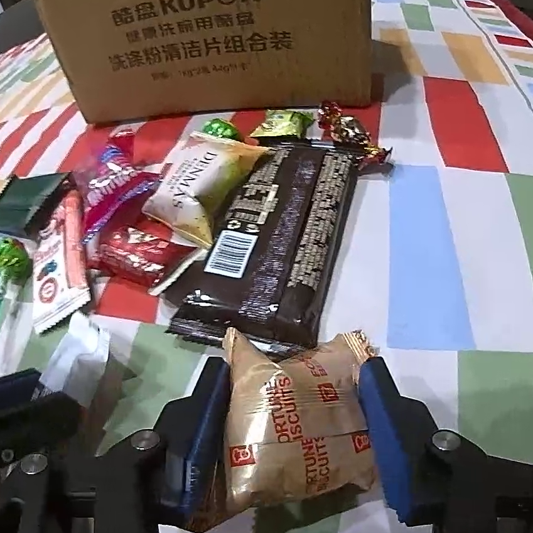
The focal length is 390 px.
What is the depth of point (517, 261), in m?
0.16
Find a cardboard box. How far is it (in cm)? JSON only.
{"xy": [238, 2], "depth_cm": 18.9}
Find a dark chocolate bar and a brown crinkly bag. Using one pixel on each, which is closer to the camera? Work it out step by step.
Dark chocolate bar: at (262, 279), depth ≈ 15.7 cm
Brown crinkly bag: at (297, 432), depth ≈ 9.3 cm
Depths: 9.3 < 15.7
Closer to the camera: brown crinkly bag
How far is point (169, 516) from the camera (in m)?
0.06
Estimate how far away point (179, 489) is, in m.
0.07
